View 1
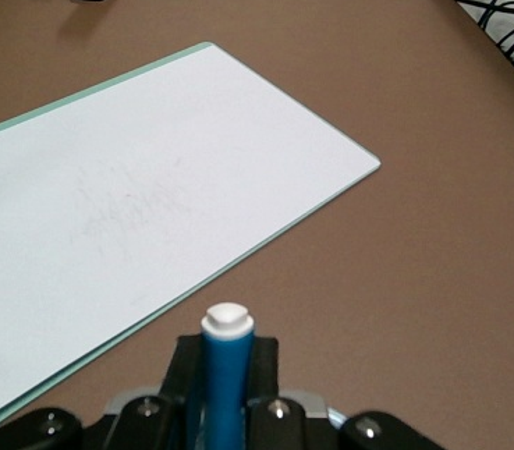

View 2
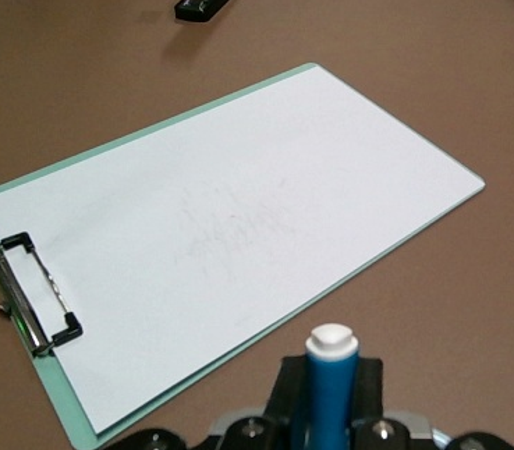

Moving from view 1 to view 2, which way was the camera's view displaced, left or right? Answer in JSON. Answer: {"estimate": "left"}
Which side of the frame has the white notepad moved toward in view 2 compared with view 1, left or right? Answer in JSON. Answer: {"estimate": "right"}
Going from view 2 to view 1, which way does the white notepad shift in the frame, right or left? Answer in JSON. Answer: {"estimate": "left"}
